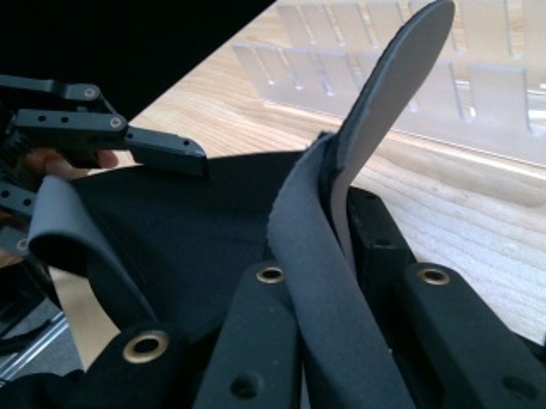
camera range to point (72,278): 34.4 cm
point (188,113) depth estimate: 44.9 cm
distance point (188,113) to point (188,125): 2.9 cm
